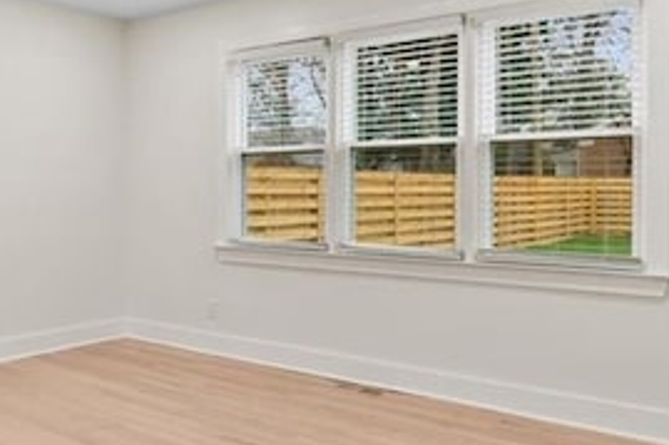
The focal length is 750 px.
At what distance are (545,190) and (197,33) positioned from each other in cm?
270

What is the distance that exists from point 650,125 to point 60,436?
3.17 meters

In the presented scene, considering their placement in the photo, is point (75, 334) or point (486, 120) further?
point (75, 334)

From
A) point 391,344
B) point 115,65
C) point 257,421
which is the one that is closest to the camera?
point 257,421

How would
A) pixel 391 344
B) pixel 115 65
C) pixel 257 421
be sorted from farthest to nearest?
pixel 115 65 > pixel 391 344 > pixel 257 421

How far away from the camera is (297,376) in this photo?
480cm

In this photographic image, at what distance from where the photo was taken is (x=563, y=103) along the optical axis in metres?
4.10

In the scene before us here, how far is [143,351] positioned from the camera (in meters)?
5.28

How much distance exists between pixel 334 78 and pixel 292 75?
37cm

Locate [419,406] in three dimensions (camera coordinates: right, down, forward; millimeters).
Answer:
(424, 996, 4263)

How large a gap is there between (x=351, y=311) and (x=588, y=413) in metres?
1.40

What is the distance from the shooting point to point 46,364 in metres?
4.80

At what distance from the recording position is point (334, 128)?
486 cm

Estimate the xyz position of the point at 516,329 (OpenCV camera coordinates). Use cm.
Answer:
(92, 56, 424)

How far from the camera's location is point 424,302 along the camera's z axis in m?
4.52

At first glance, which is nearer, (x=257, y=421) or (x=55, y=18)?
(x=257, y=421)

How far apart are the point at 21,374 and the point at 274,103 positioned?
2.47 metres

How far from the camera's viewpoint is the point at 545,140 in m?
4.15

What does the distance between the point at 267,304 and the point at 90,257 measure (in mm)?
1499

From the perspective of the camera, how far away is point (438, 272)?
4463 millimetres

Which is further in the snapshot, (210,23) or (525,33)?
(210,23)

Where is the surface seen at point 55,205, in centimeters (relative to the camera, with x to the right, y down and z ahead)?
(-207, -13, 525)

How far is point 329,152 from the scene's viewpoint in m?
4.87
